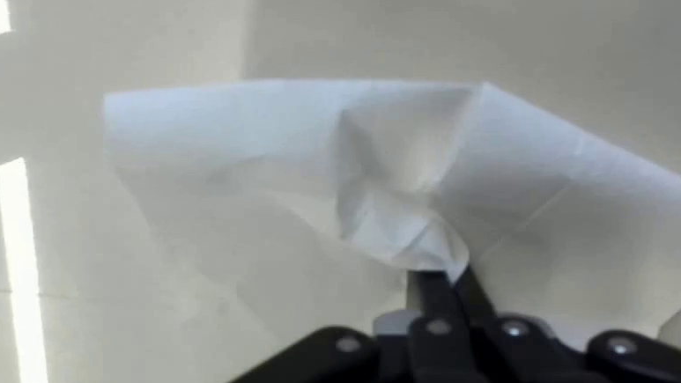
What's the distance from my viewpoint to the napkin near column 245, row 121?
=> 0.157 metres
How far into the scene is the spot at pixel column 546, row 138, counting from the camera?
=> 0.155 metres
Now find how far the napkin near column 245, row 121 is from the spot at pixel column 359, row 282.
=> 0.055 metres
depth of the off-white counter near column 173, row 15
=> 0.158 metres
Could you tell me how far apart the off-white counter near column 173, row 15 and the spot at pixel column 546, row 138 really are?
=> 0.094 metres
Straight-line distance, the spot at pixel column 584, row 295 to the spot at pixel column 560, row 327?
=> 0.012 metres
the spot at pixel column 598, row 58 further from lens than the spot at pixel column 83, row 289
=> nope
